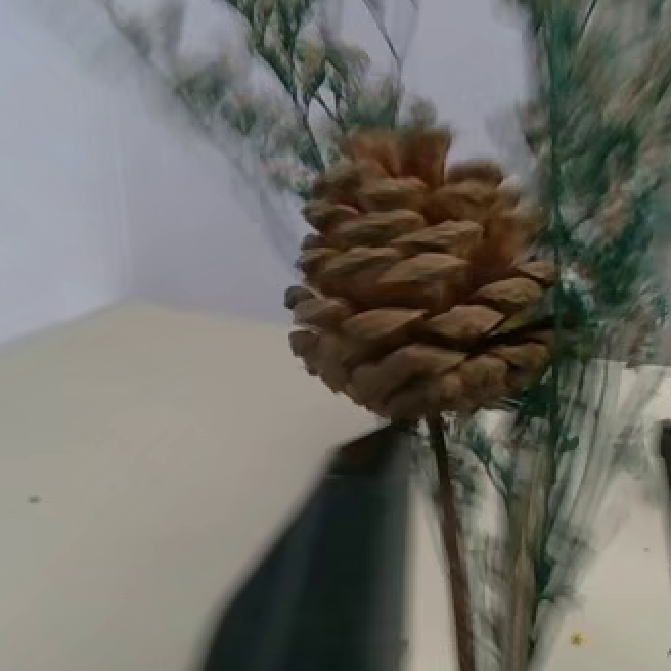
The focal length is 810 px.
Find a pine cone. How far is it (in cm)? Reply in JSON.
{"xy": [418, 303], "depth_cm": 10.9}
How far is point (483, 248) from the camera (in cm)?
11.2
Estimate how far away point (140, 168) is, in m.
0.855
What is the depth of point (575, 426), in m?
0.121
